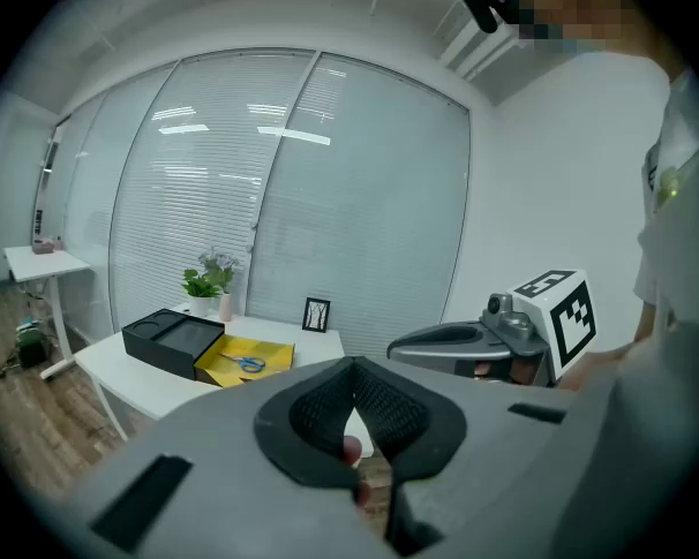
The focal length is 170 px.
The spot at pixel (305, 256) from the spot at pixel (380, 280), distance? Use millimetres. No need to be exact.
383
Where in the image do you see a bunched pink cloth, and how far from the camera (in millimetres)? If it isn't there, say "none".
none
